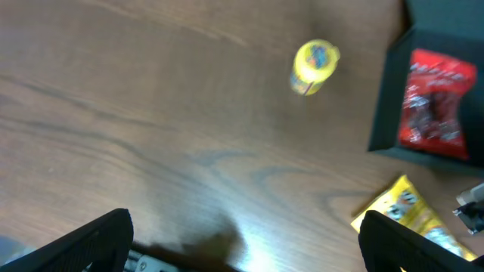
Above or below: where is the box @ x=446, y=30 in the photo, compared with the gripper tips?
above
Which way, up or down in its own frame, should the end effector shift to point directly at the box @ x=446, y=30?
up
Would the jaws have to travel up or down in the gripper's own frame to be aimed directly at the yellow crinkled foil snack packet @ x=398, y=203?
down
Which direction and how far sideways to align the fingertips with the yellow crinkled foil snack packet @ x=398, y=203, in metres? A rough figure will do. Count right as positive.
0.24
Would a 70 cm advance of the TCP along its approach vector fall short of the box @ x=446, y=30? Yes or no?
no
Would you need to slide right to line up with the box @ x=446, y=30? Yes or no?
yes
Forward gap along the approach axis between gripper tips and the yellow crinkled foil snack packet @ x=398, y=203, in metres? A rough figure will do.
0.22
